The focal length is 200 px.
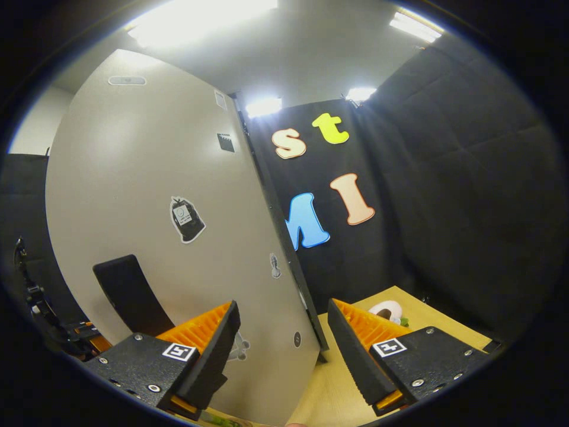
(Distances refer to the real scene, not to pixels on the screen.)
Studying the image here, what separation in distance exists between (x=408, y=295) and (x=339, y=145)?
3.276 ft

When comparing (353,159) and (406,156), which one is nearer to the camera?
(406,156)

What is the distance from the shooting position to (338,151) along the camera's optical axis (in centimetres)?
105.7

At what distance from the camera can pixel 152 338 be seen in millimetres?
57

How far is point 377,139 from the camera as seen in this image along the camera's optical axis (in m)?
0.979

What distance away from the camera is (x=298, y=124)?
3.692ft

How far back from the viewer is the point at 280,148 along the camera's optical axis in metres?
1.066

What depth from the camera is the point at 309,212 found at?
0.960m

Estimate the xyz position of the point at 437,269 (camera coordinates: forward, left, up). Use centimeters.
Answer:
(69.1, -78.4, -31.5)

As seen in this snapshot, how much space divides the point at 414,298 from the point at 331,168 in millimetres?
870

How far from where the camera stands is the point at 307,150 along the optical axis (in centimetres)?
106.9

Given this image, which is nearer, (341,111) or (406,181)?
(406,181)

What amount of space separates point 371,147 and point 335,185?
1.278ft

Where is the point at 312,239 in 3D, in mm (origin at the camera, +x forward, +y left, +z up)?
(930, -141, -149)

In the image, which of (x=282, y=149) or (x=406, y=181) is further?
(x=282, y=149)

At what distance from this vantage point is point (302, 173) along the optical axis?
1026mm

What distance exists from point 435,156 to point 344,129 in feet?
2.087
